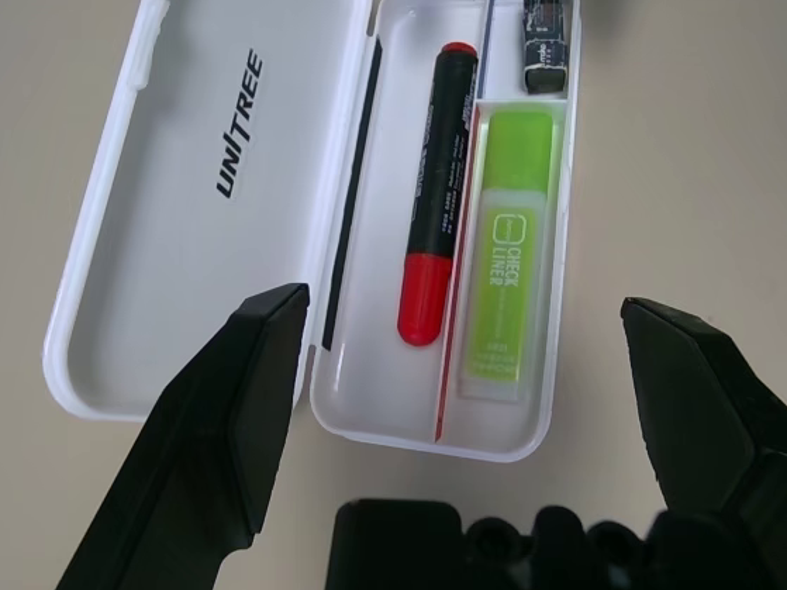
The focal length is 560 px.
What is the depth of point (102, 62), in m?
0.287
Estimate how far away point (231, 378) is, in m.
0.086
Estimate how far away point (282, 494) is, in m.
0.208
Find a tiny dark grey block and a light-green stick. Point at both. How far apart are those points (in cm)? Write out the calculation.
Tiny dark grey block: pixel (544, 37), depth ≈ 22.2 cm
Light-green stick: pixel (511, 251), depth ≈ 20.3 cm
Difference in the image plane ≈ 8.9 cm
Depth difference = 22.2 - 20.3 = 1.9 cm
Distance = √(difference in the image plane² + depth difference²) = √(8.9² + 1.9²) = 9.1 cm
